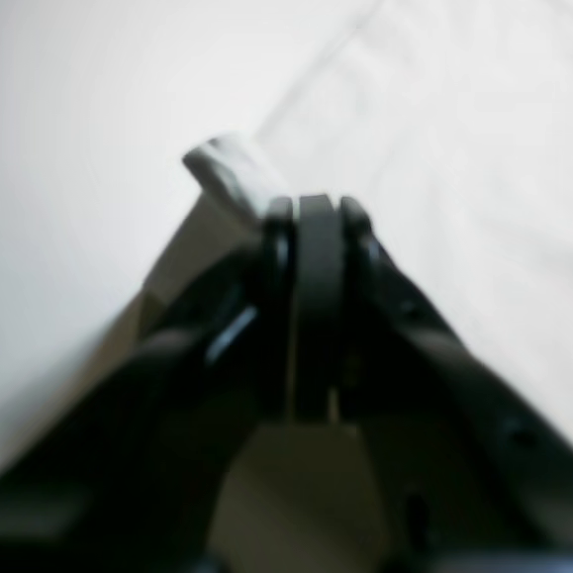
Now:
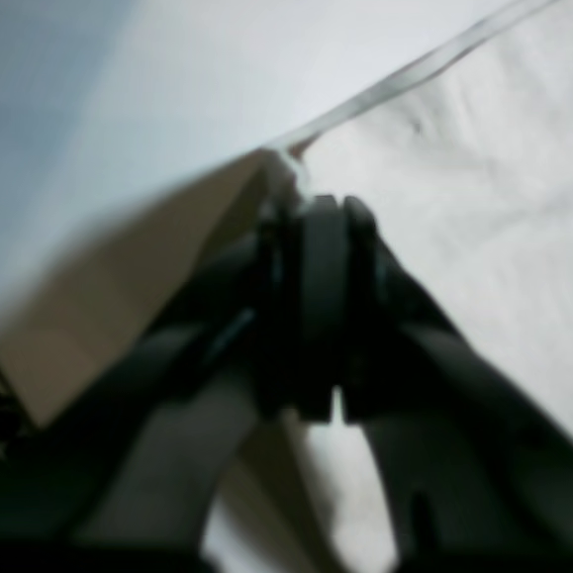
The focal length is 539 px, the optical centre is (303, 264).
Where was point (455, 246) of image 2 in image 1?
[104, 306]
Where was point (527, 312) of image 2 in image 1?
hidden
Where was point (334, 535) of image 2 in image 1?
hidden
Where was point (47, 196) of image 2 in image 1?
out of view
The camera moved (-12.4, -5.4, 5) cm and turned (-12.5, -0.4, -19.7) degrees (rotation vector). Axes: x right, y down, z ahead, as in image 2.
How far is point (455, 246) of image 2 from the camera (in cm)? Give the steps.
In image 1: (104, 306)
Lens distortion: small
Without the rotation = (104, 306) rotated by (12.5, 0.4, 19.7) degrees = (122, 120)
Shift in x = 122 - 455 = -333 px
Pixels from centre = 122 - 303 = -181 px
Depth = (focal length * move right - pixels from centre * move ahead) / shift = (539 * (-12.4) - (-181) * 5) / (-333) = (-6683.6 - (-905)) / (-333) = -5778.6 / (-333) = 17.4 cm
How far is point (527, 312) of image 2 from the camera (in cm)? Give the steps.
In image 1: hidden, so can't triangulate
Estimated depth: about 18.1 cm
